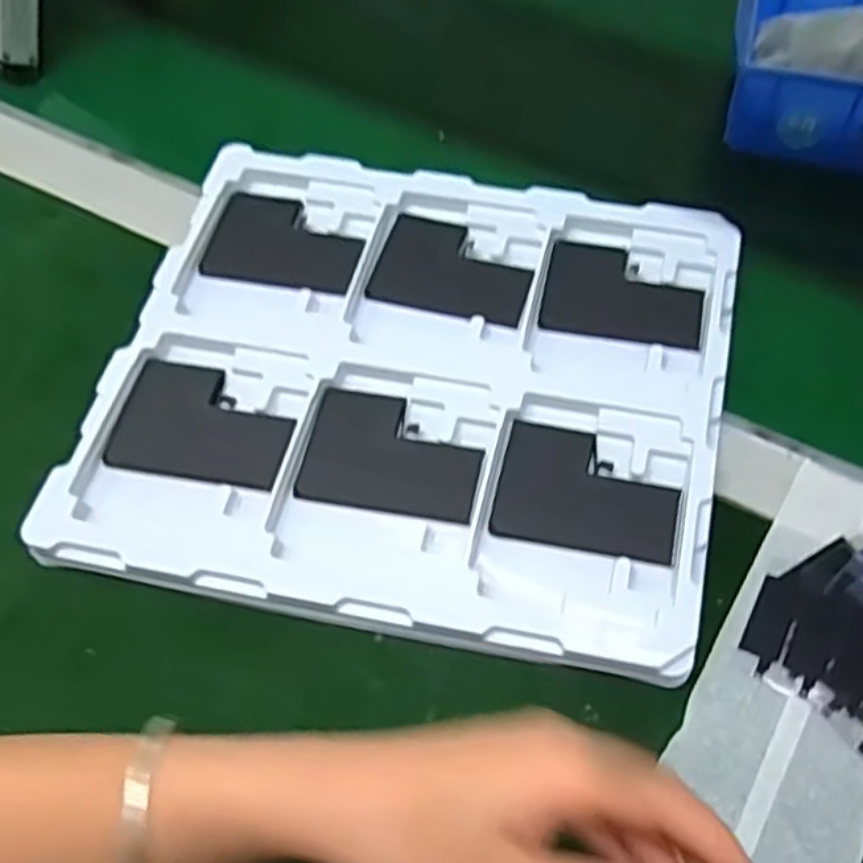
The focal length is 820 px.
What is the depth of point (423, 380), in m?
0.430
